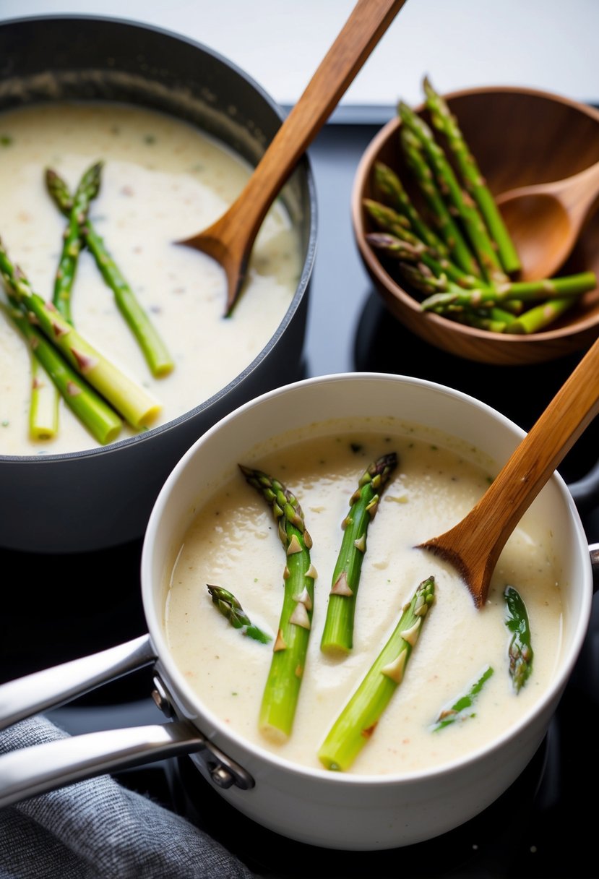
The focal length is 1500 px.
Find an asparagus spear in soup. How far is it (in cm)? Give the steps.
Pixel: (292, 606)
Edge pixels: (278, 480), (286, 736)
Size in pixels = sqrt((286 - 278)^2 + (736 - 480)^2) = 256 px
Real size ≈ 10.2 cm
Depth = focal length * real size / size in pixels = 1500 * 10.2 / 256 = 59.8 cm
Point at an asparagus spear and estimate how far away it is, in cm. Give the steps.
Pixel: (63, 305)
Edge pixels: (35, 436), (95, 165)
Size in pixels = sqrt((95 - 35)^2 + (436 - 165)^2) = 278 px
Real size ≈ 14.1 cm
Depth = focal length * real size / size in pixels = 1500 * 14.1 / 278 = 76.1 cm
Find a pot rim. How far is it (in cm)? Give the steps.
Pixel: (323, 773)
Edge pixels: (144, 582), (583, 632)
Size in pixels = sqrt((583 - 144)^2 + (632 - 582)^2) = 442 px
Real size ≈ 16.3 cm
Depth = focal length * real size / size in pixels = 1500 * 16.3 / 442 = 55.3 cm
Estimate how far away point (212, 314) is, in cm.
75.7
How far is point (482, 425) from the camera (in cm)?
63.5
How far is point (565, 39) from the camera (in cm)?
94.8
